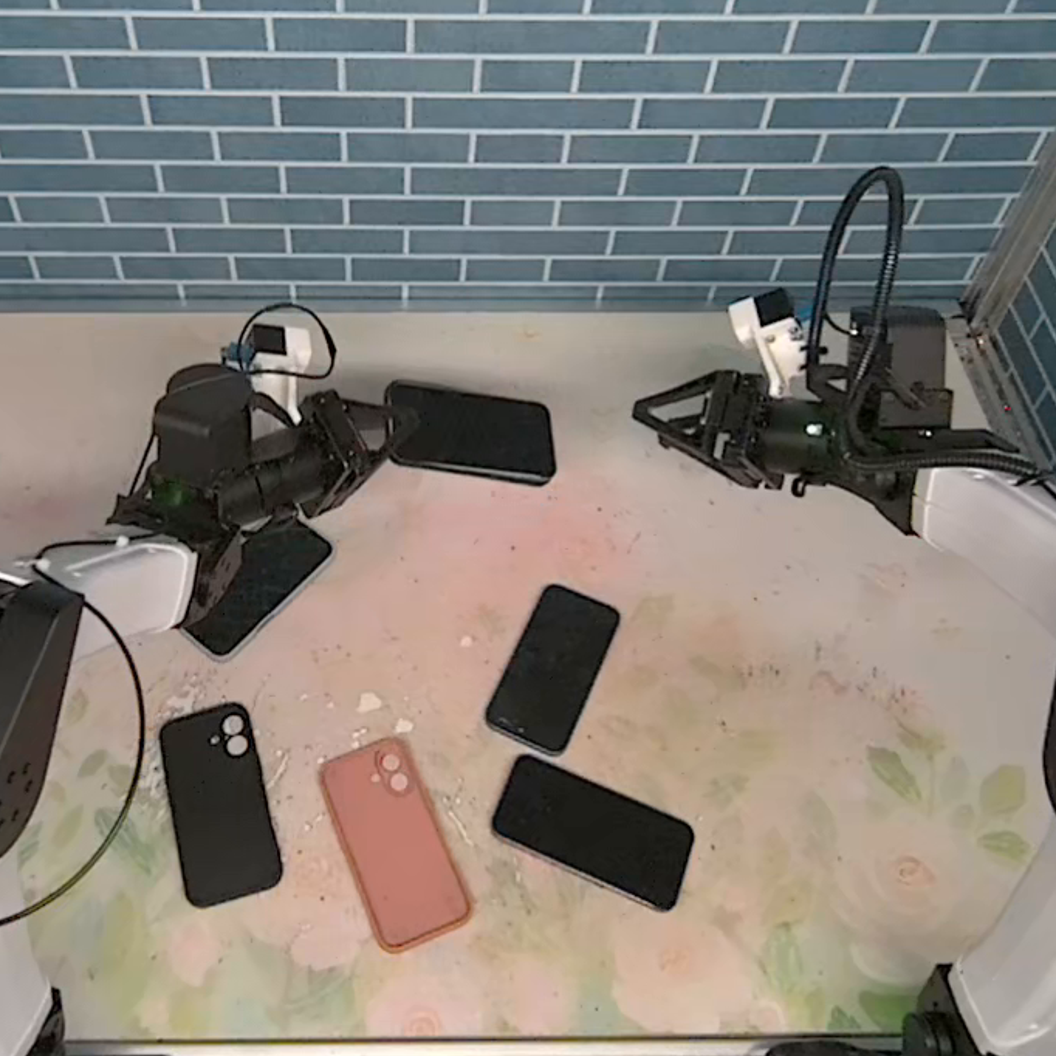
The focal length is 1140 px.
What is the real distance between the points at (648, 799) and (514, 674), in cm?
14.3
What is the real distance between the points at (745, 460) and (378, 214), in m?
0.51
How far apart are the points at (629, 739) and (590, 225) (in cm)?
52.7
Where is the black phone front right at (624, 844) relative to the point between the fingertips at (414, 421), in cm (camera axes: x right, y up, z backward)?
16.5, -33.2, 1.6
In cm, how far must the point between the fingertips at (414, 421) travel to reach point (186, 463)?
22.1
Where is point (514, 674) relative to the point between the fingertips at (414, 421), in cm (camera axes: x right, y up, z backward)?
8.5, -21.2, -4.4
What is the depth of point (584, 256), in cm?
122.4
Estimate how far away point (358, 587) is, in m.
1.03
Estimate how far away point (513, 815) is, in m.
0.87
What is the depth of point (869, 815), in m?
0.90
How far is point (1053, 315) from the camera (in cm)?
116.7
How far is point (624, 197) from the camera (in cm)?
116.1
